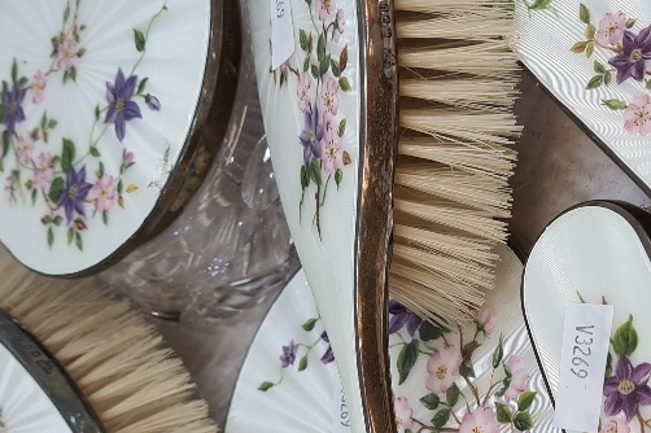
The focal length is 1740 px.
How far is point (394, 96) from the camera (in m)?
0.429
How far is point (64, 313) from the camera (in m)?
0.550
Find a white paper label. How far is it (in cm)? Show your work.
Position in the image: (582, 366)
Edge pixels: (575, 429), (589, 305)
Apparent size = √((589 - 575)² + (429 - 305)²) = 125 px
Physical size ≈ 3.0 cm
Depth = focal length · physical size / apparent size = 1740 · 3.0 / 125 = 41.8 cm
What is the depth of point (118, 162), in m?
0.501
